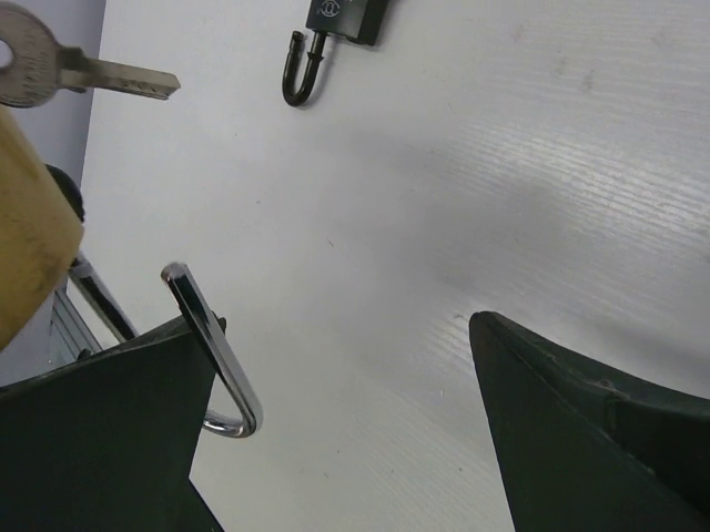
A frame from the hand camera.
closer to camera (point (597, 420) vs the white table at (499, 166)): point (597, 420)
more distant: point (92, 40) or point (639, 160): point (92, 40)
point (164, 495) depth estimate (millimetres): 105
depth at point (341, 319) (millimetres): 305
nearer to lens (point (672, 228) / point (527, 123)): point (672, 228)
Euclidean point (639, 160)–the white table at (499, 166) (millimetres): 63
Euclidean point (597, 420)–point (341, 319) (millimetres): 237
